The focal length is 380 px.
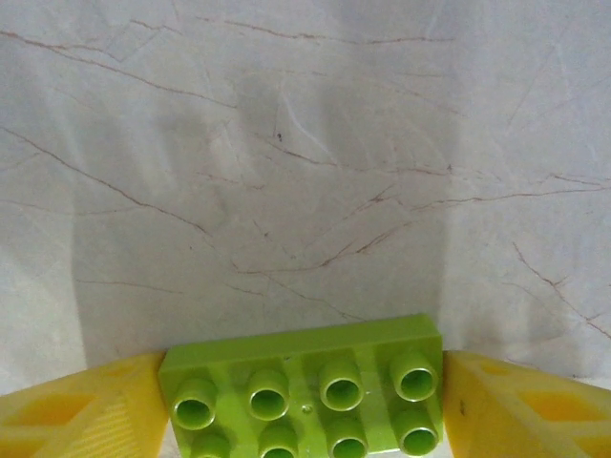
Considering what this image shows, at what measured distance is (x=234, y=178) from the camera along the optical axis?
8.0 cm

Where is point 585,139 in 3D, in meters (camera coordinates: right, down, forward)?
(0.062, -0.020, 0.080)

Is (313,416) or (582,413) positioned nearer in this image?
(582,413)

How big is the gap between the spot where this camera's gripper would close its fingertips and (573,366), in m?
0.071

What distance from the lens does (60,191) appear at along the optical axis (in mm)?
79

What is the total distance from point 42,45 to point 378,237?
0.254 feet

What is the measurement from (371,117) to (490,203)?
0.033 meters

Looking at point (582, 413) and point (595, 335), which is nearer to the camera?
point (582, 413)

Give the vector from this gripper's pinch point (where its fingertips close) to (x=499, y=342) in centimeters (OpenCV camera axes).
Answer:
(5.0, -0.7, 0.1)

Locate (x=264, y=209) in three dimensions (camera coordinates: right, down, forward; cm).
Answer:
(-0.8, -0.5, 8.2)

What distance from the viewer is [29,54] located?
7.1 cm

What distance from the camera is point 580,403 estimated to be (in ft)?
0.217

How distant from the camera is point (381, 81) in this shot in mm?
75

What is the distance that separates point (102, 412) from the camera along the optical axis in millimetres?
64

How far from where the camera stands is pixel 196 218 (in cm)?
8.2

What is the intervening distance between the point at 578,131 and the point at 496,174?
0.74 inches

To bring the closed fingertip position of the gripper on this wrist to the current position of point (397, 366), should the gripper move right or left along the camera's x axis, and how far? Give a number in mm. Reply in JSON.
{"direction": "right", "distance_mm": 21}

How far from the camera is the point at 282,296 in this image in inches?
3.46

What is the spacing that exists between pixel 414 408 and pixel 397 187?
5.3 centimetres

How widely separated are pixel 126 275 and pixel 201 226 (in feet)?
0.070

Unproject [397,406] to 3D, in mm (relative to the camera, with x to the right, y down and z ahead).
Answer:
(23, 42, 89)

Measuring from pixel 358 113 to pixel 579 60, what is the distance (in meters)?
0.046

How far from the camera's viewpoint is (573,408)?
0.068 metres
